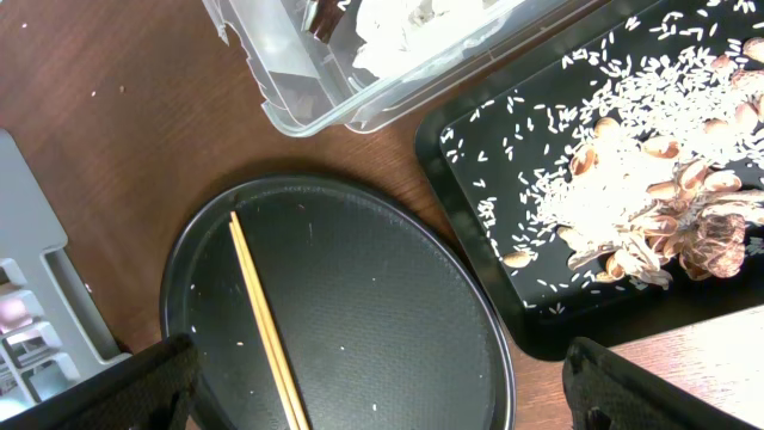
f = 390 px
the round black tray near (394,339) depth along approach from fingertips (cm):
19.1
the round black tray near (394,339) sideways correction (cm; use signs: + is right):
1.3
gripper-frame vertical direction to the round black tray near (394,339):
down
